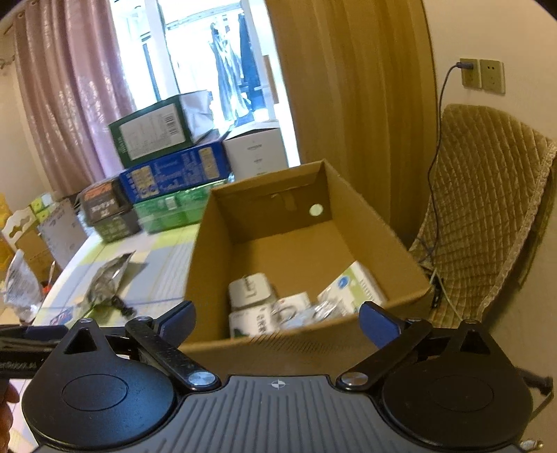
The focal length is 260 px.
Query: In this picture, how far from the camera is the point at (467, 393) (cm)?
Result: 4.2
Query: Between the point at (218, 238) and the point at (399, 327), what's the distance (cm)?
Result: 35.8
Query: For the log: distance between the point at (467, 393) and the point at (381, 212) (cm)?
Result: 90.2
